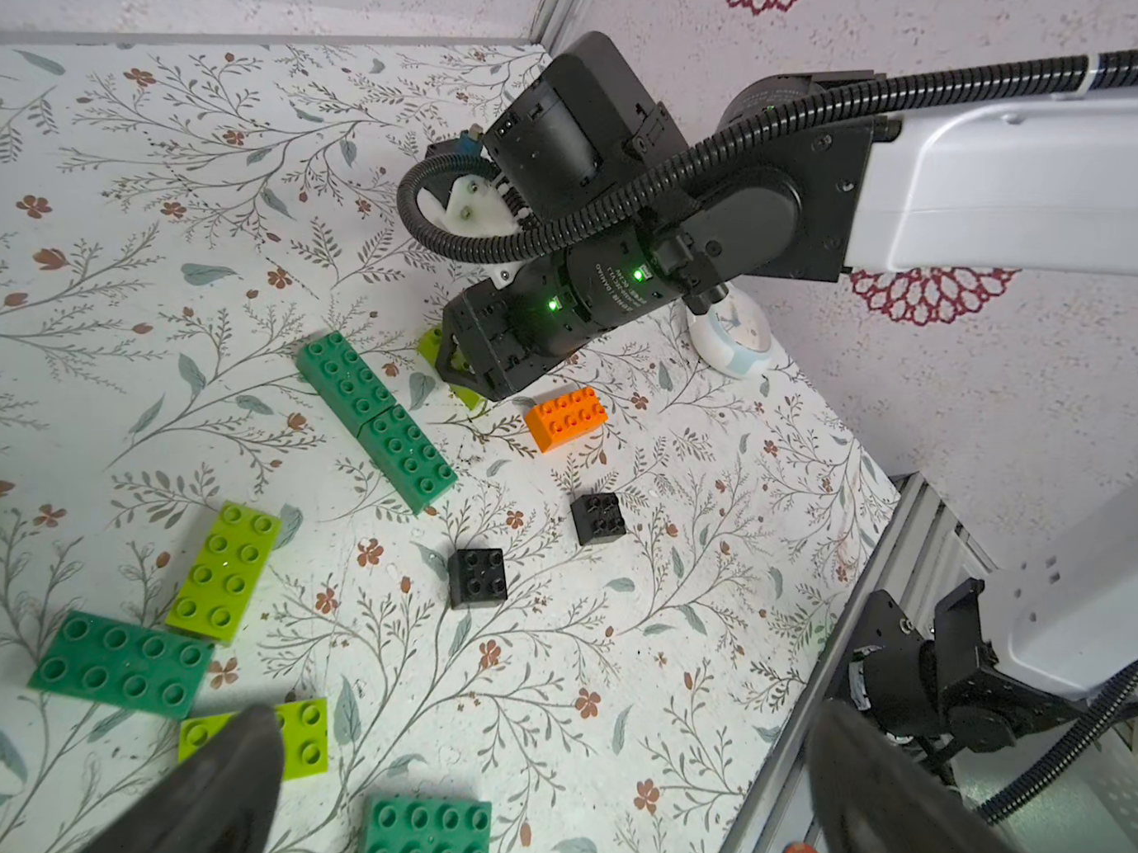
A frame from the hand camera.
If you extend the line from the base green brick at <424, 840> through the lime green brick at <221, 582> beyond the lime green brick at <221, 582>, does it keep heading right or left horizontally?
left
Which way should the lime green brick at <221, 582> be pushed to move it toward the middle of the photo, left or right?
right
